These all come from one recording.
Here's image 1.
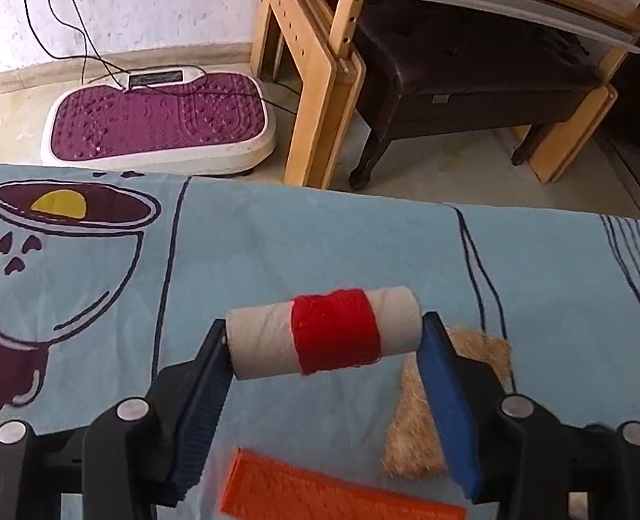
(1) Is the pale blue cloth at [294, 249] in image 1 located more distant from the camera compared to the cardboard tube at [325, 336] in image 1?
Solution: Yes
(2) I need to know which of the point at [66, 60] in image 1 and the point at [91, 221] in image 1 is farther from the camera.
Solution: The point at [66, 60] in image 1
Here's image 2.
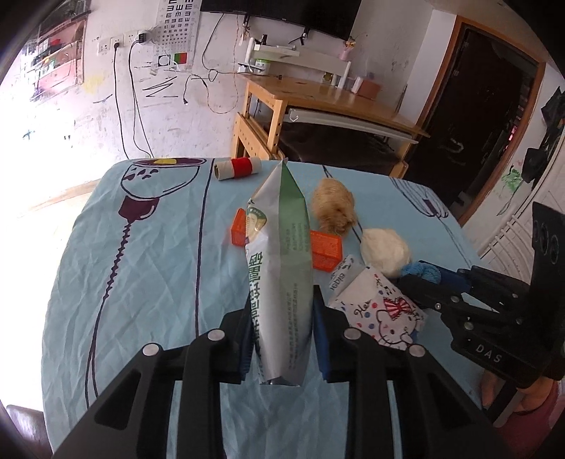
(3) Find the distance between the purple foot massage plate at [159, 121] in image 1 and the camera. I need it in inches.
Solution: 41.4 inches
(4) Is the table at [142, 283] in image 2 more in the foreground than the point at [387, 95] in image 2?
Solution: Yes
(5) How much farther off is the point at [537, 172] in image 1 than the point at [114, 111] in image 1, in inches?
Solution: 16.6 inches
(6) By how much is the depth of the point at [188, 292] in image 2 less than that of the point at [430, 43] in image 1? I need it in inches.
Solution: 27.9 inches
